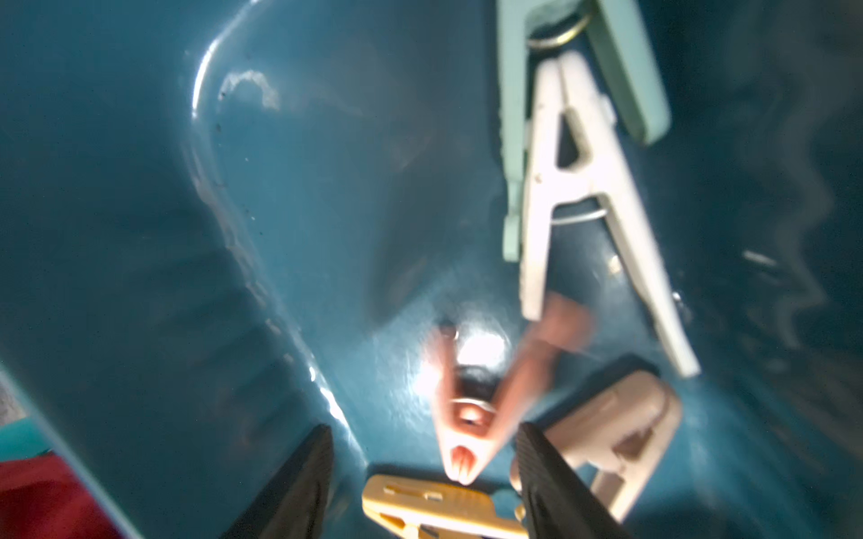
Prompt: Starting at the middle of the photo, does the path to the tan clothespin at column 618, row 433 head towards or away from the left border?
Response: away from

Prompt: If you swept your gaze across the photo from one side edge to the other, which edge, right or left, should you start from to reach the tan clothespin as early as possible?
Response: right

